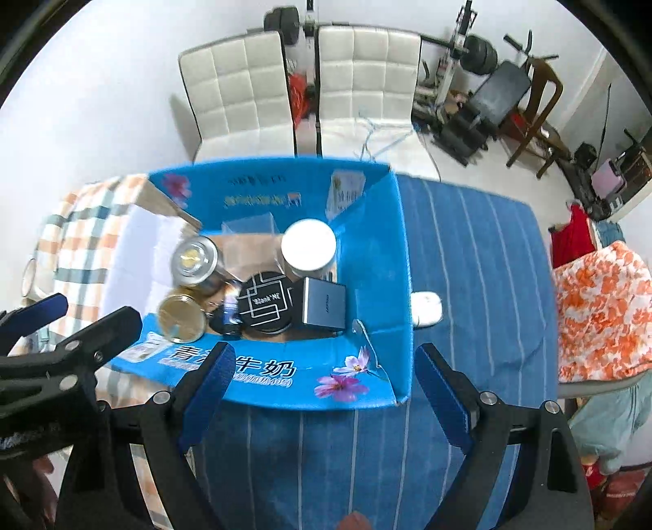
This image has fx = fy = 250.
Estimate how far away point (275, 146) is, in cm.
84.1
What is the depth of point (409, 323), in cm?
20.5
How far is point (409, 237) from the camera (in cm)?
35.9
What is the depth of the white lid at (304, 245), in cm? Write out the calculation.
Physical size: about 6.7 cm
Opposite edges: (281, 245), (335, 245)
Size in the image = 335 - 281 = 54 px
Depth = focal length * physical size / size in the image = 250 * 6.7 / 54 = 31.0 cm
